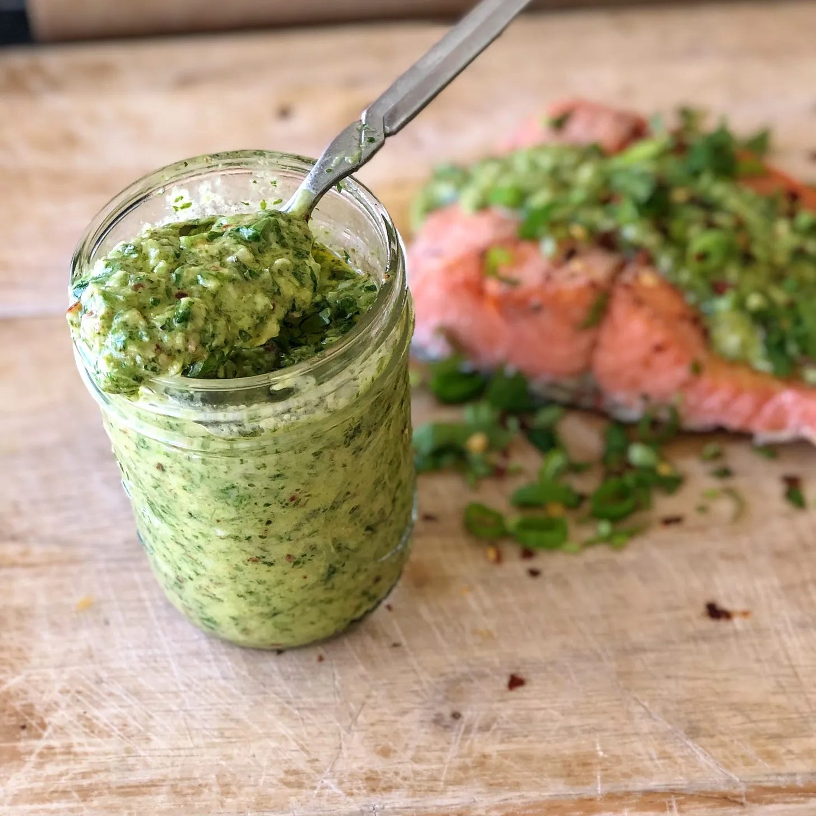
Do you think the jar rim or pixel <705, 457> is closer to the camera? The jar rim
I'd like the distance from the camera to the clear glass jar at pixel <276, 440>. ~29.3 centimeters
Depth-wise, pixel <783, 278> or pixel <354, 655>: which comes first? Pixel <354, 655>
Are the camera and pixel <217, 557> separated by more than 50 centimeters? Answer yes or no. No
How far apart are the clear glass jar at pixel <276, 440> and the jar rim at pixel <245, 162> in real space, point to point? ~7.0 centimeters
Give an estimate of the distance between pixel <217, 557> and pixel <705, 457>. ~14.8 centimeters
